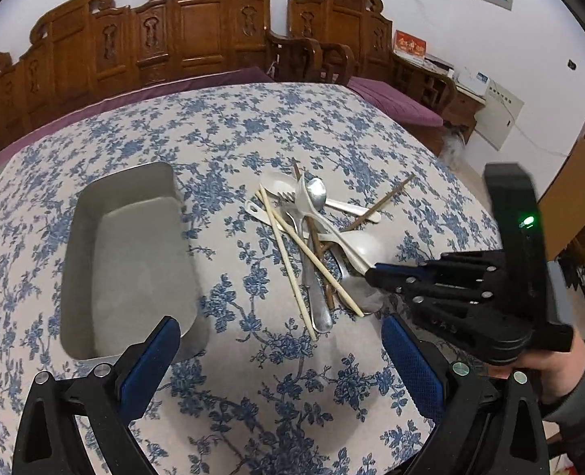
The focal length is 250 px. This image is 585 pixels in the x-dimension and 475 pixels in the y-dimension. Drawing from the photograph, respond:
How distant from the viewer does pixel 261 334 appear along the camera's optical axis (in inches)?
7.95

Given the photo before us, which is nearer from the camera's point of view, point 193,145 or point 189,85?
point 193,145

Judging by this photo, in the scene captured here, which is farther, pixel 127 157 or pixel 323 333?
pixel 127 157

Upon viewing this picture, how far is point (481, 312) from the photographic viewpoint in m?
0.11

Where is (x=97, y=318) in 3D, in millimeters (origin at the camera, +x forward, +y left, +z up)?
(178, 190, -77)

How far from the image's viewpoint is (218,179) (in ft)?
1.05

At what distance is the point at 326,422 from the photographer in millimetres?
159

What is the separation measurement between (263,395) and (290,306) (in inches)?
3.31

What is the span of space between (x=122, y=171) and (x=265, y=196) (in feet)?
0.59

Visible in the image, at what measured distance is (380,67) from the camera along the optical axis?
4.107 ft

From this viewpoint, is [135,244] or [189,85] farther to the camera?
[189,85]

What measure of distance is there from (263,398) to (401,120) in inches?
42.98

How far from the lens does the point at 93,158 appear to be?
1.091ft

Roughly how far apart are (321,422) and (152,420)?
13.8 cm

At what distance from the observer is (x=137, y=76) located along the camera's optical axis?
84.7 centimetres

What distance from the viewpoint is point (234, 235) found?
26.5 cm

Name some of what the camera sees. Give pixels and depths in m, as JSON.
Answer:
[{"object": "empty metal tray", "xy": [127, 255], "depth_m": 0.226}, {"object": "table", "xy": [322, 397], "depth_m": 0.173}]

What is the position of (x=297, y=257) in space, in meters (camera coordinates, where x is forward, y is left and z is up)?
(0.257, -0.005, -0.021)
